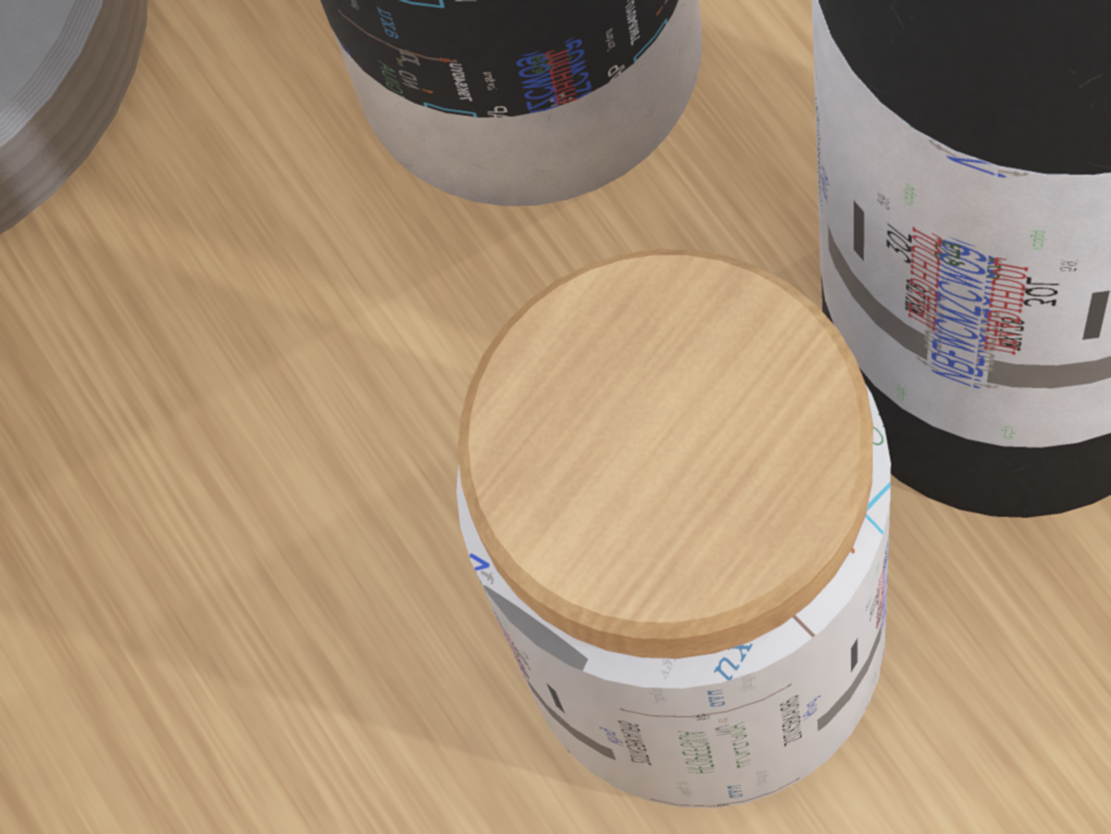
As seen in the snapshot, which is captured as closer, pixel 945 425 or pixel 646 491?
pixel 646 491

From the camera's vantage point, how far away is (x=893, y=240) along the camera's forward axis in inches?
15.91

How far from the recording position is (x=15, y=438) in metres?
0.528

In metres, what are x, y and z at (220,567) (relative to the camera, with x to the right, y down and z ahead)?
(-0.068, 0.030, 0.513)

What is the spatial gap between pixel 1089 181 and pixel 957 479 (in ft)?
0.434

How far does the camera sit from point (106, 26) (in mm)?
532

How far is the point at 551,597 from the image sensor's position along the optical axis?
385 mm

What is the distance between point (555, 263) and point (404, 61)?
0.064 metres

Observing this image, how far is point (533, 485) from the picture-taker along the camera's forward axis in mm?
391

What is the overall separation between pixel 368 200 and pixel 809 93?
0.316 feet

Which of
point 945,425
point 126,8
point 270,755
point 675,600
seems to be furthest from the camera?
point 126,8

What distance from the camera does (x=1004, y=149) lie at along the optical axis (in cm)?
35.6

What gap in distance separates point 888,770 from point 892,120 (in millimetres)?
160

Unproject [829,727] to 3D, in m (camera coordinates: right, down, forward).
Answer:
(0.049, 0.056, 0.458)

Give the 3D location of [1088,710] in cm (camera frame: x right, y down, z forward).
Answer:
(10.2, 5.6, 48.3)

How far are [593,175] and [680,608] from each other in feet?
0.547

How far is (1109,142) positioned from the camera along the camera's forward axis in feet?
1.147

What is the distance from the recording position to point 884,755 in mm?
484

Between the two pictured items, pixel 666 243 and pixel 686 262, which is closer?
pixel 686 262

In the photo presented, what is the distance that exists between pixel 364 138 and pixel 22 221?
7.6cm

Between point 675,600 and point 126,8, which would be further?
point 126,8

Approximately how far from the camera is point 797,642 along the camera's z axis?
0.397 metres

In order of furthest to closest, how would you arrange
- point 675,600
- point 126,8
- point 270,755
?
point 126,8
point 270,755
point 675,600
